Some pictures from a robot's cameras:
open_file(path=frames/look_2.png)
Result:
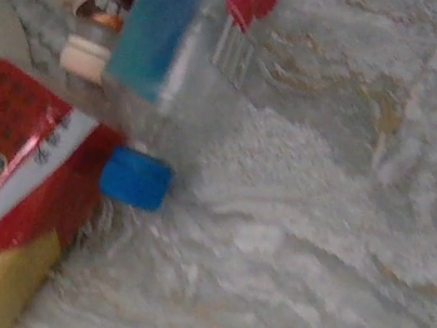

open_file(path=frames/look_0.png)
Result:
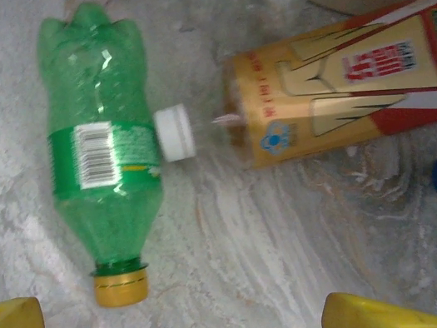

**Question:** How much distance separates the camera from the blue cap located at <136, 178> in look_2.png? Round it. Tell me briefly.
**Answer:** About 0.22 m from the camera.

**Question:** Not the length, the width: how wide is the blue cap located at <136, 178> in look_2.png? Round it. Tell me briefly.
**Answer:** Best guess: 0.03 m.

